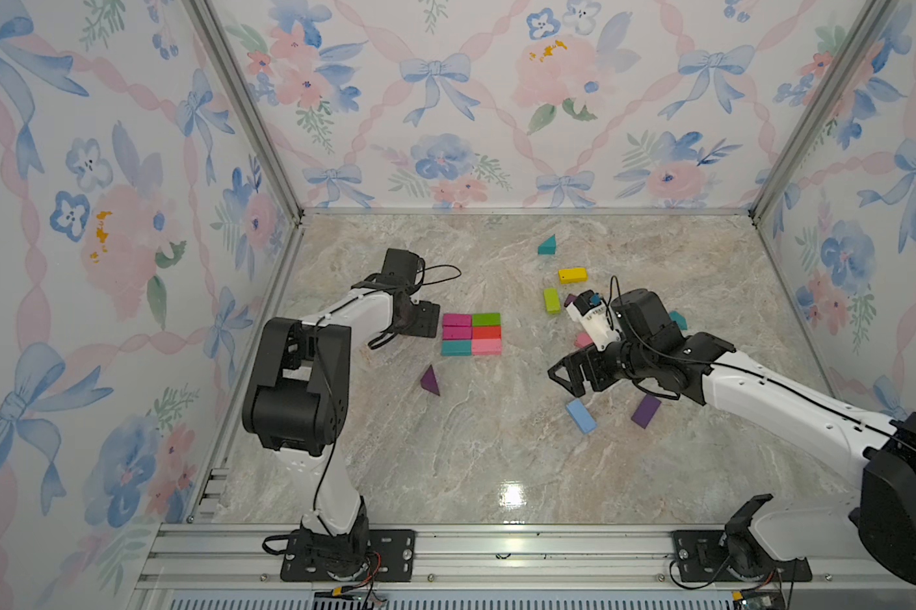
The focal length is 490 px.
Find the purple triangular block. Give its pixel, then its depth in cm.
(428, 381), 92.3 cm
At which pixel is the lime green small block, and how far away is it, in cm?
(552, 297), 106.3 cm
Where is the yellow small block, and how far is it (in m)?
(567, 277), 1.098 m
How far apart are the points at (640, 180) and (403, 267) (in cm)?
68.0
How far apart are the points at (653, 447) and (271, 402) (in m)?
0.656
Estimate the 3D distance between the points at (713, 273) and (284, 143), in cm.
103.1
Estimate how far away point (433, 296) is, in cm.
107.3
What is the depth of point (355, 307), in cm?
63.6
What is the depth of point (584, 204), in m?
1.266
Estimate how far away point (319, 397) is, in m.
0.504
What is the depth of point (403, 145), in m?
1.118
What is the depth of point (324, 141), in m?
1.110
